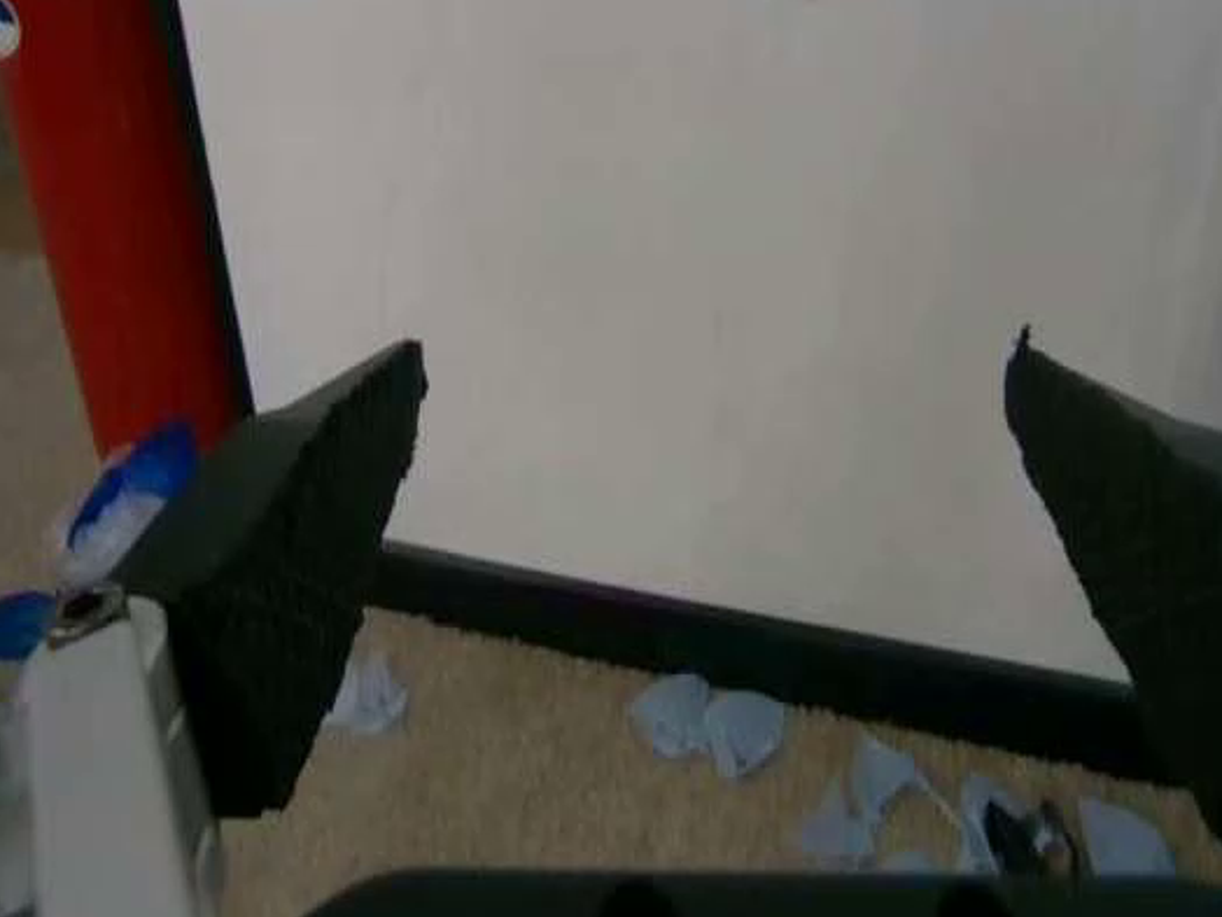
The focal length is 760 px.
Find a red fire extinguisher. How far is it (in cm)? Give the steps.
Pixel: (110, 157)
Endpoints: (19, 147), (194, 109)
Size in the image = √((194 - 19)² + (147 - 109)²) = 179 px
Actual size ≈ 12.4 cm
Distance = focal length · actual size / size in the image = 760 · 12.4 / 179 = 52.6 cm
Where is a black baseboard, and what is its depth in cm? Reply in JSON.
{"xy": [1029, 710], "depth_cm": 48.1}
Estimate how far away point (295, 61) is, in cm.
49.8
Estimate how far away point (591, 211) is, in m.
0.47
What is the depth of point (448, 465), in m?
0.56
